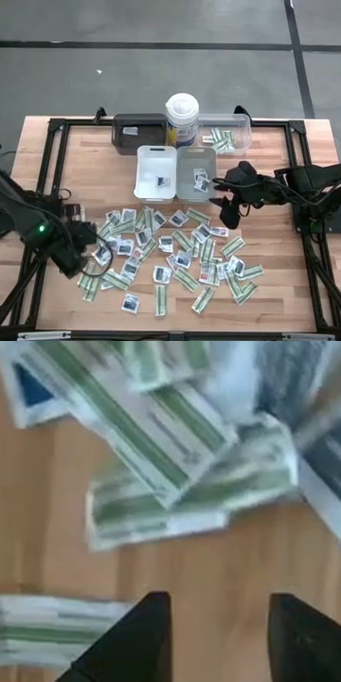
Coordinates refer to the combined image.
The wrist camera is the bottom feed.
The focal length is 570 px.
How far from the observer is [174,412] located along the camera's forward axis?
0.217 metres

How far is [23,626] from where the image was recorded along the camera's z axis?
0.802 feet

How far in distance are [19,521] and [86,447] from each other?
0.144ft

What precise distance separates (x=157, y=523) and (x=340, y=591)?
0.245 feet

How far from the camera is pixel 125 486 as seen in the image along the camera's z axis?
22.6 centimetres

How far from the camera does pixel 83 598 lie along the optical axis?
23.8 centimetres

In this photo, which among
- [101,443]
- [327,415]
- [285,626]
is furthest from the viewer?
[101,443]

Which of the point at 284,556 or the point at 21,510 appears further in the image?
the point at 21,510

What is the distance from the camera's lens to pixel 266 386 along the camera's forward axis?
0.210 m

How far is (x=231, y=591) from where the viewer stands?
224 millimetres

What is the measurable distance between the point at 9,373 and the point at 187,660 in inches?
5.39

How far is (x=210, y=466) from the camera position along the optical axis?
8.53 inches

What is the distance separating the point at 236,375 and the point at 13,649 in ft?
0.488

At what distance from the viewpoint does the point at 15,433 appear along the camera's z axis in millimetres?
236

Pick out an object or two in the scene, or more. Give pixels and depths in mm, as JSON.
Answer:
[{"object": "strip", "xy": [36, 628], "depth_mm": 243}]

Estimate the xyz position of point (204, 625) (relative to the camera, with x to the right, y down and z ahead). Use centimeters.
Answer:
(1.4, 4.6, 22.8)

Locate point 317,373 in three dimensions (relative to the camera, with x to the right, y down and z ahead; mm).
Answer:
(53, -50, 206)

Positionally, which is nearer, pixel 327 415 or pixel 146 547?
pixel 327 415
